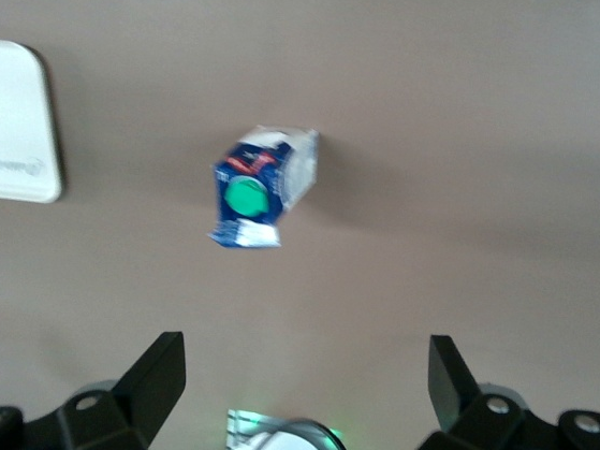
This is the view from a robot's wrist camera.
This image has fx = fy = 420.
Prompt: Quick check: width of the green cap, in centimeters?
Response: Looks like 3.9 cm.

Prompt: Please report the distance between the lens and the green cap. Give it in centimeters.
Response: The camera is 36.0 cm from the green cap.

